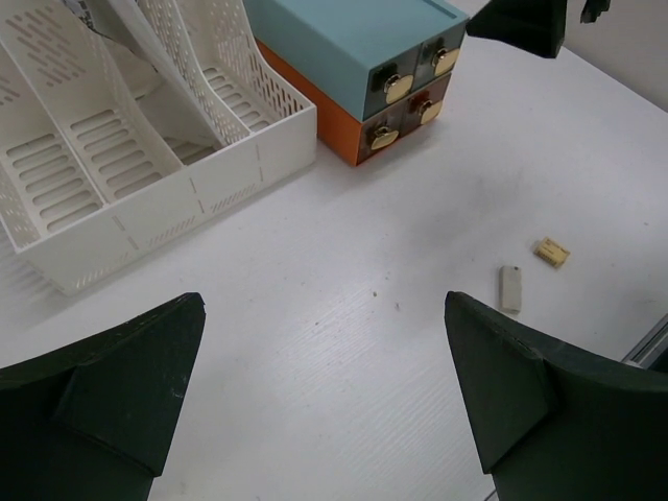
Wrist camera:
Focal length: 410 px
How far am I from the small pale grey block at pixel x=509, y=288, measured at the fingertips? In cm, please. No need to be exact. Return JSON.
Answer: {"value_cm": 36}
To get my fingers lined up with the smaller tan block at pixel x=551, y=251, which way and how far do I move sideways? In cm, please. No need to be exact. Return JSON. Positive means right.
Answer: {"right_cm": 25}
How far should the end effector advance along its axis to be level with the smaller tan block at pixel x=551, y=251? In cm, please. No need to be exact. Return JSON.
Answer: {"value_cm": 22}
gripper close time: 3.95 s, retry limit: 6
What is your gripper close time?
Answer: My gripper close time is 3.95 s.
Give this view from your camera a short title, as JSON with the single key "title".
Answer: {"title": "Two small blocks and a white basket on a pale surface"}
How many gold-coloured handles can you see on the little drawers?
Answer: There are four gold-coloured handles.
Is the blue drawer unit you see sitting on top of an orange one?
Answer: Yes, it is.
